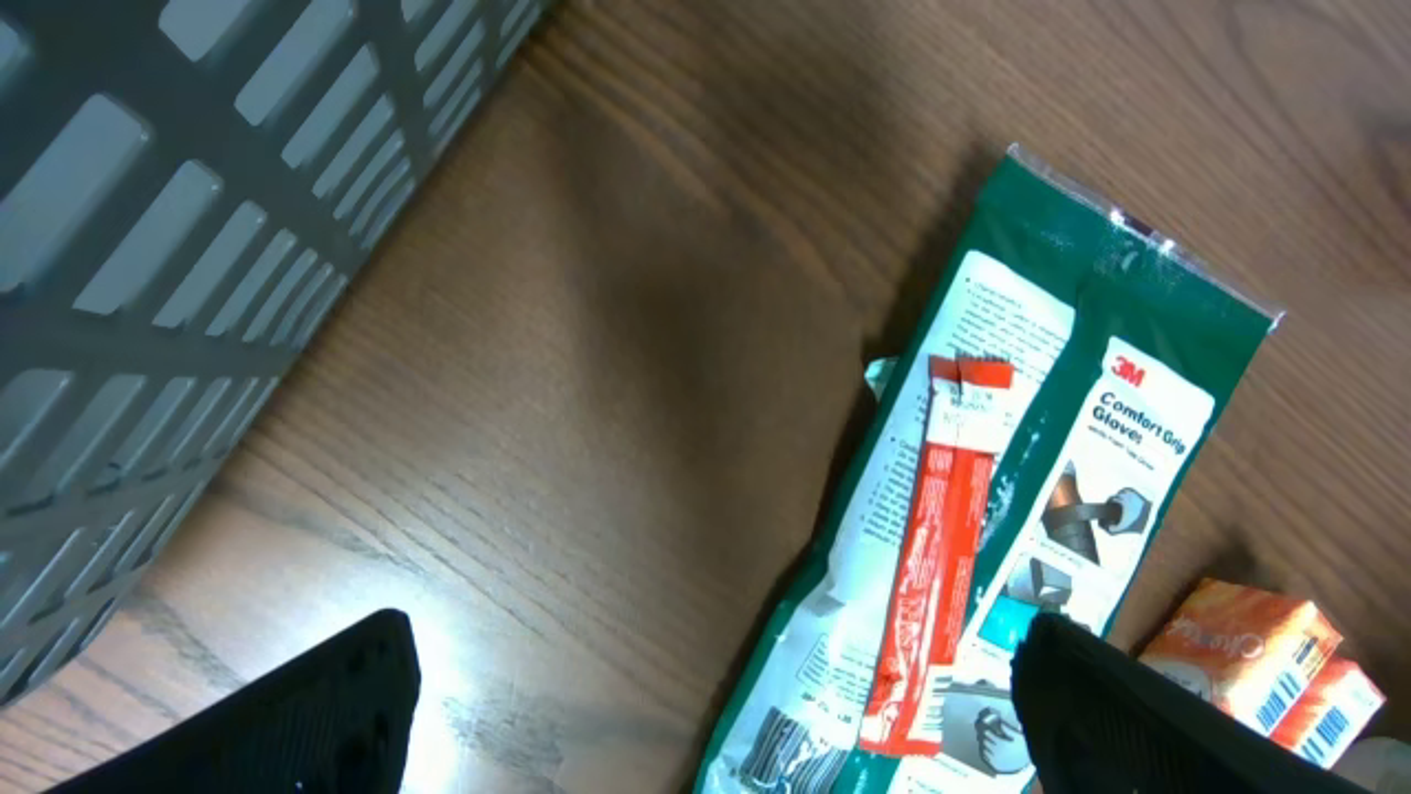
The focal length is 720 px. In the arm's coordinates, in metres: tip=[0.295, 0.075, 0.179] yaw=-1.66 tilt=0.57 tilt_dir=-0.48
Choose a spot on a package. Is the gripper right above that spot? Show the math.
Package: at (1074, 298)
Going straight down, the gripper lands at: (591, 516)
Gap right in the picture ≈ 0.179 m
Gap up in the picture ≈ 0.086 m
Picture right, in the arm's axes = (cos(yaw), sin(yaw)) = (cos(-1.66), sin(-1.66)) = (-0.089, -0.996)
Picture up, in the arm's axes = (-sin(yaw), cos(yaw)) = (0.996, -0.089)
Move = gap right * picture right + gap up * picture up = 0.179 * (-0.089, -0.996) + 0.086 * (0.996, -0.089) = (0.070, -0.186) m
New position = tip + move = (0.295, 0.075) + (0.070, -0.186) = (0.365, -0.111) m
Distance to move = sqrt(0.070^2 + (-0.186)^2) = 0.199 m
Lined up (within 0.02 m)? 0.199 >= 0.02, so no
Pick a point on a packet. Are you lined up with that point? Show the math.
Packet: at (1326, 720)
Going straight down, the gripper lands at: (591, 516)
Gap right in the picture ≈ 0.288 m
Gap up in the picture ≈ -0.079 m
Picture right, in the arm's axes = (cos(yaw), sin(yaw)) = (cos(-1.66), sin(-1.66)) = (-0.089, -0.996)
Picture up, in the arm's axes = (-sin(yaw), cos(yaw)) = (0.996, -0.089)
Move = gap right * picture right + gap up * picture up = 0.288 * (-0.089, -0.996) + (-0.079) * (0.996, -0.089) = (-0.104, -0.280) m
New position = tip + move = (0.295, 0.075) + (-0.104, -0.280) = (0.191, -0.205) m
Distance to move = sqrt((-0.104)^2 + (-0.280)^2) = 0.299 m
Lined up (within 0.02 m)? 0.299 >= 0.02, so no
